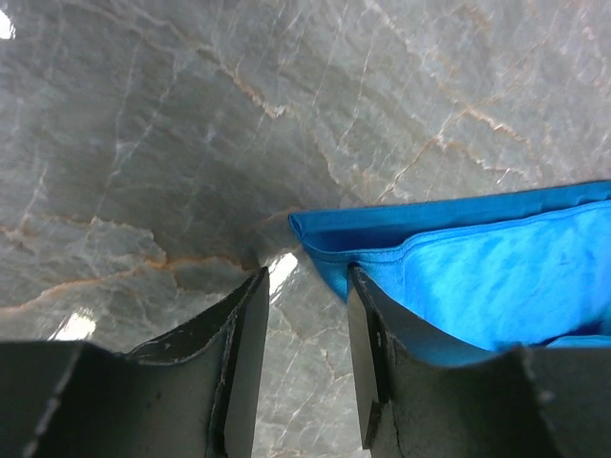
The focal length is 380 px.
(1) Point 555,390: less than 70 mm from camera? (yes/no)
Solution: Yes.
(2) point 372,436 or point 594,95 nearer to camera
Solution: Closer: point 372,436
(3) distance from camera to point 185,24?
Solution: About 109 mm from the camera.
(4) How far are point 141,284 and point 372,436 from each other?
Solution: Roughly 88 mm.
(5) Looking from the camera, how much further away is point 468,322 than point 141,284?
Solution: Something like 129 mm.
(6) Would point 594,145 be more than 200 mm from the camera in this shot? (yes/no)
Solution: Yes.
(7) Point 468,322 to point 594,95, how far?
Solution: It's about 176 mm.
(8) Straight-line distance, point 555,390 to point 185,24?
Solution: About 121 mm.
